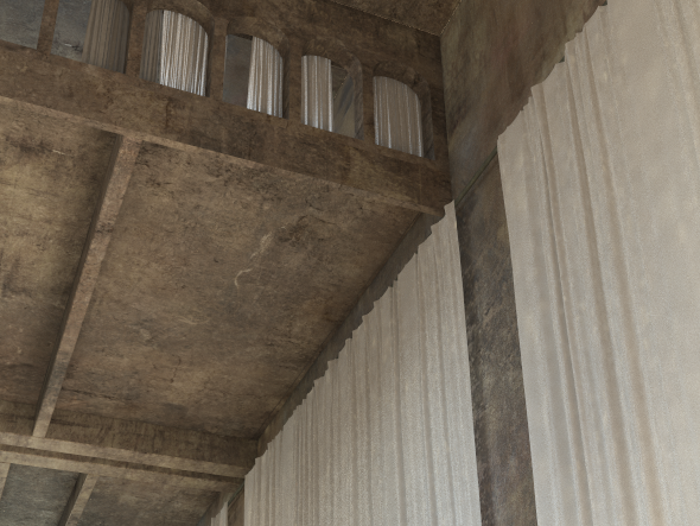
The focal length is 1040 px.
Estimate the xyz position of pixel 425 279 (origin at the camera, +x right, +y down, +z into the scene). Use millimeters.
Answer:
(844, 192, 11710)

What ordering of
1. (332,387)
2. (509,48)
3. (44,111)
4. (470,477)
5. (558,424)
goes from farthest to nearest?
(332,387), (509,48), (44,111), (470,477), (558,424)

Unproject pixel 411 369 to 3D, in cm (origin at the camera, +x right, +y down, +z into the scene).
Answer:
(68, 118, 1147)

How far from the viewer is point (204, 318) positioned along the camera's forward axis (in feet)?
47.5

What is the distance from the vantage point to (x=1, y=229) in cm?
1286

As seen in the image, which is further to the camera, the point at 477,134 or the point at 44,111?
the point at 477,134

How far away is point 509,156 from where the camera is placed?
10.3 meters

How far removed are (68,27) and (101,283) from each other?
4.36m

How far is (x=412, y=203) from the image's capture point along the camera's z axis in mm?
11618

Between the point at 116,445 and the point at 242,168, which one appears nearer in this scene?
the point at 242,168

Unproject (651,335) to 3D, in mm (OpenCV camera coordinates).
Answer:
(2183, 520, 7463)

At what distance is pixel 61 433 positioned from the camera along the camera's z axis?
1633 centimetres

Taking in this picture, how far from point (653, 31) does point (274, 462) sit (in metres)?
9.44

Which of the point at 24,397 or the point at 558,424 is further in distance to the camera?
the point at 24,397

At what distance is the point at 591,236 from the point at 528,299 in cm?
101

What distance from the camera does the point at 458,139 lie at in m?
12.1

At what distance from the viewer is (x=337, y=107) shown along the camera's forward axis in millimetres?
16875

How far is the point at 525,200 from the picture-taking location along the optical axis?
386 inches

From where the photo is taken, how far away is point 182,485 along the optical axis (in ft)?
58.1

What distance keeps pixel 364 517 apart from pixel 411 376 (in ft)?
5.90

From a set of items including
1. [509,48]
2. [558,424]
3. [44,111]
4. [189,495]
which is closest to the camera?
[558,424]

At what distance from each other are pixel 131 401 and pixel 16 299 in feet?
9.96

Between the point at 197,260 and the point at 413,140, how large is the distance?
10.2 ft
